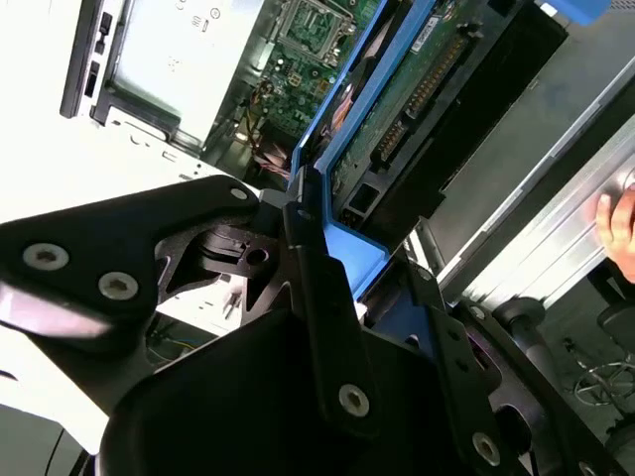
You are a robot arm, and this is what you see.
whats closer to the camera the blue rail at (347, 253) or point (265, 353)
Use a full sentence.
Comparing how far the blue rail at (347, 253) and point (265, 353) are from the camera, the nearer is point (265, 353).
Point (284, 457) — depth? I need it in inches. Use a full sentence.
From where the picture was taken, point (284, 457) is about 2.4 inches away.
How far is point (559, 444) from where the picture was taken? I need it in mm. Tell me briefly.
The camera is separated from point (559, 444) by 86 millimeters.
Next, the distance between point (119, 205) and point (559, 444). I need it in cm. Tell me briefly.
As the crow flies, point (119, 205) to point (559, 444) is 10.9 centimeters.
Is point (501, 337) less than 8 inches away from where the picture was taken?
Yes.
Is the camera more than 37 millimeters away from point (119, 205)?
Yes.
